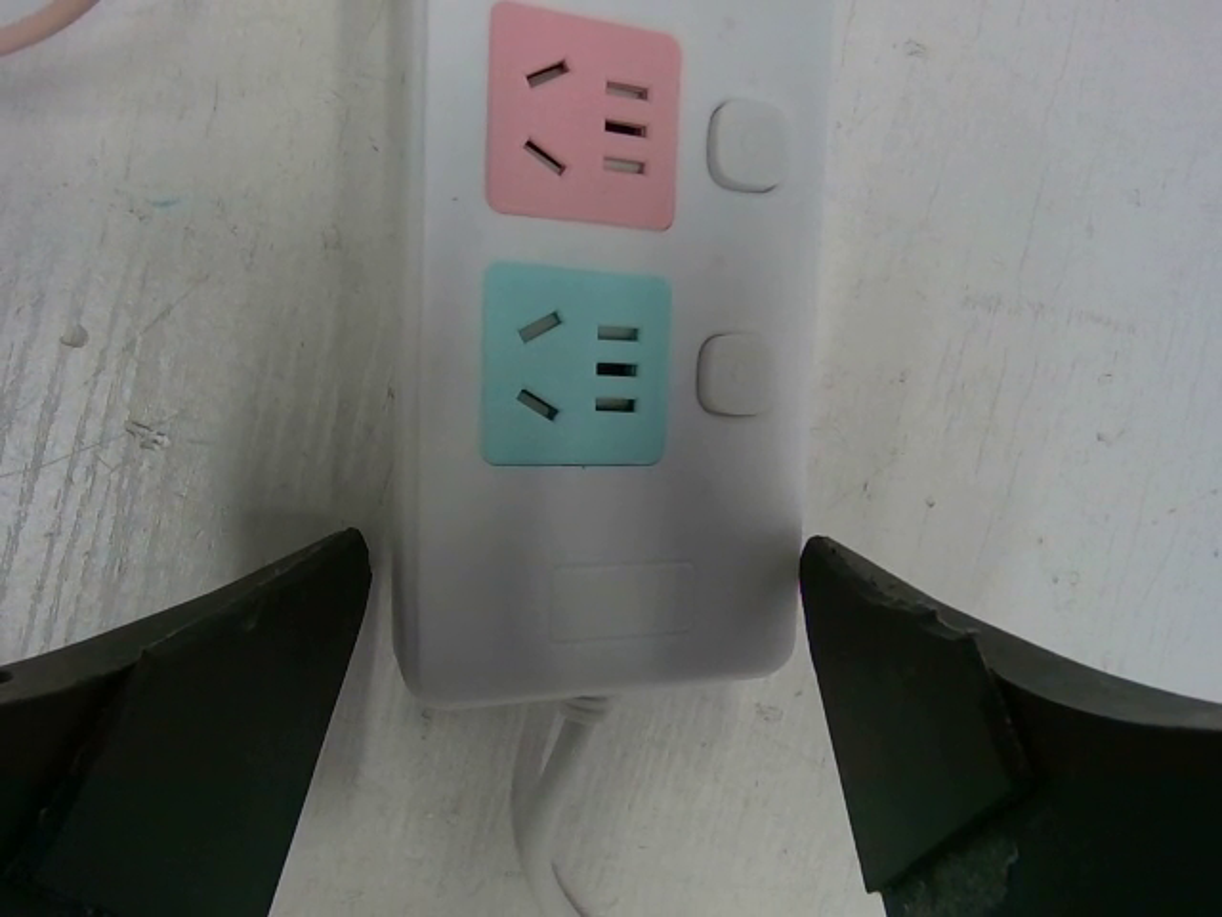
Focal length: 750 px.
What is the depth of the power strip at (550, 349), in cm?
13.8
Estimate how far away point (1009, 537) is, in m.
0.21
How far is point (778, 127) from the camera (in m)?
0.14
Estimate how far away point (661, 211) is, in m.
0.13
